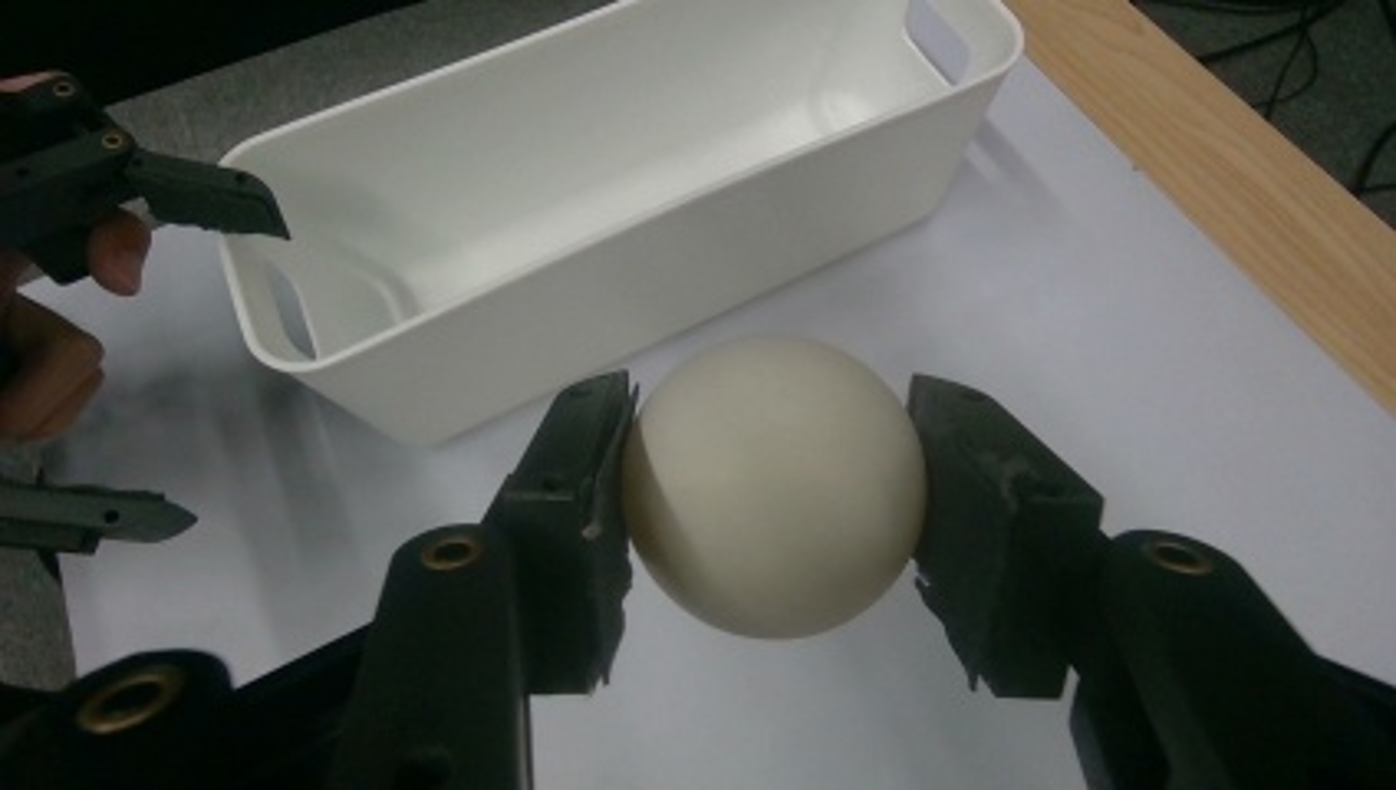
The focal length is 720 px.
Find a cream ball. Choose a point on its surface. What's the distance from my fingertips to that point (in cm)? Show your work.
Where the fingertips would meet: at (753, 436), depth ≈ 11.2 cm
Cream ball: at (775, 485), depth ≈ 8.4 cm
Forward = object depth - fingertip depth = 8.4 - 11.2 = -2.8 cm
Right of the fingertips ≈ 0.0 cm
Down from the fingertips ≈ 0.4 cm
Total distance = √(forward² + right² + down²) = √((-2.8)² + 0.0² + 0.4²) = 2.8 cm
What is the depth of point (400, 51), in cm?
131.3
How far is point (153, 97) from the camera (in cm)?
128.3
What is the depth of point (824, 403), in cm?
9.0
